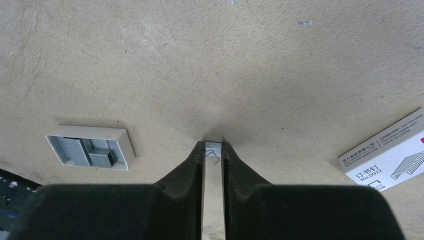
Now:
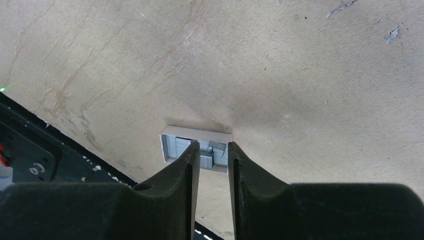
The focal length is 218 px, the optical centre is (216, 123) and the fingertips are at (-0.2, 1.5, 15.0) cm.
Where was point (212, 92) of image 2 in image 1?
[86, 85]
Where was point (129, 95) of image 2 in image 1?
[7, 102]
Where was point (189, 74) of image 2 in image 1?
[55, 69]
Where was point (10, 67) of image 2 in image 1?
out of view
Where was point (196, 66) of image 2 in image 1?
[58, 59]
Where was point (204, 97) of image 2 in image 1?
[81, 92]
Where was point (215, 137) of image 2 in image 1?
[105, 133]
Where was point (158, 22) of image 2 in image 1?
out of view
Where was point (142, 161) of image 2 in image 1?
[55, 170]
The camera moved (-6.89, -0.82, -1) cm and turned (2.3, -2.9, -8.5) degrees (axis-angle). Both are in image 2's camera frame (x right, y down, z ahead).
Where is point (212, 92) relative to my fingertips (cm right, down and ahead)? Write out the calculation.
Match in image 1: (86, 85)
Lens distortion: small
With the camera's turn undone = (86, 85) rotated by (-2.3, 2.9, 8.5) degrees = (107, 78)
Shift in x = 107 - 212 = -105 px
Pixels from centre = 107 - 216 = -109 px
Depth = (focal length × move right - pixels from centre × move ahead) / shift = (218 × (-6.89) - (-109) × (-1)) / (-105) = (-1502.02 - 109) / (-105) = -1611.02 / (-105) = 15.3 cm
Right of the camera = (x - centre x) × depth / focal length = (212 - 216) × 15.3 / 218 = -0.3 cm
Down from the camera = (y - centre y) × depth / focal length = (92 - 123) × 15.3 / 218 = -2.2 cm
Offset = (right, down, depth) - fingertips = (-0.3, -2.2, 15.3) - (-0.2, 1.5, 15.0) = (-0.1, -3.7, 0.3) cm
Between the fingers? no
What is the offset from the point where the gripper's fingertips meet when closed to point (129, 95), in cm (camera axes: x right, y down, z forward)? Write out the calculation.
Match in image 1: (7, 102)
Lens distortion: small
With the camera's turn undone = (7, 102) rotated by (-2.3, 2.9, 8.5) degrees = (33, 83)
Shift in x = 33 - 129 = -96 px
Pixels from centre = 33 - 216 = -183 px
Depth = (focal length × move right - pixels from centre × move ahead) / shift = (218 × (-6.89) - (-183) × (-1)) / (-96) = (-1502.02 - 183) / (-96) = -1685.02 / (-96) = 17.6 cm
Right of the camera = (x - centre x) × depth / focal length = (129 - 216) × 17.6 / 218 = -7.0 cm
Down from the camera = (y - centre y) × depth / focal length = (95 - 123) × 17.6 / 218 = -2.3 cm
Offset = (right, down, depth) - fingertips = (-7.0, -2.3, 17.6) - (-0.2, 1.5, 15.0) = (-6.8, -3.8, 2.6) cm
Between the fingers? no
